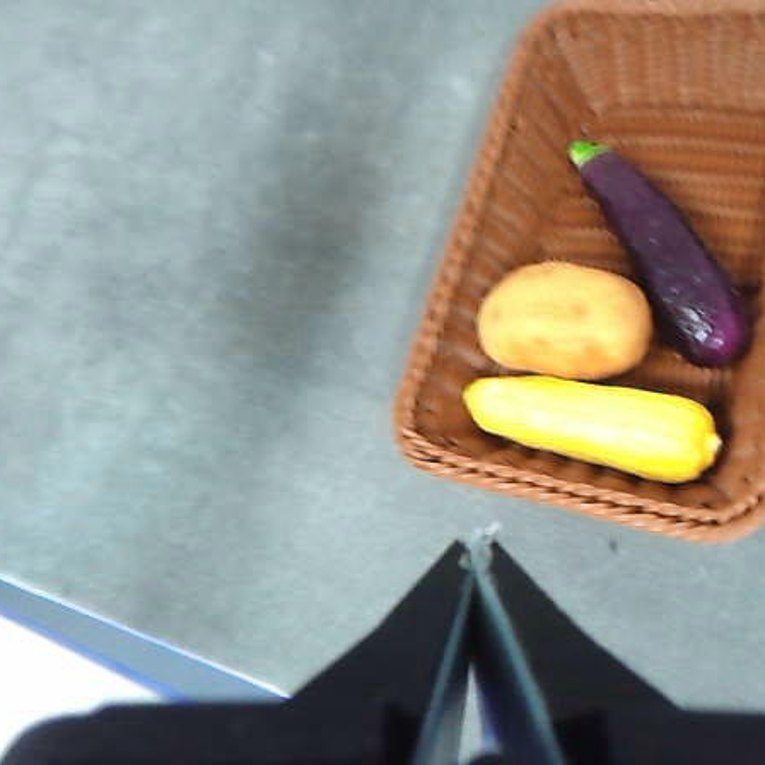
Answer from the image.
**Question:** If a printer prints this photo starting from its top edge, which of the eggplant or the yellow corn cob gets printed first?
**Answer:** The eggplant.

**Question:** Which vertical line of a 3x3 composition grid lies closer to the yellow corn cob: right or left?
**Answer:** Right.

**Question:** Suppose the image is cut in two down the middle and only the left piece is saved. Is the yellow corn cob in the saved piece?
**Answer:** No.

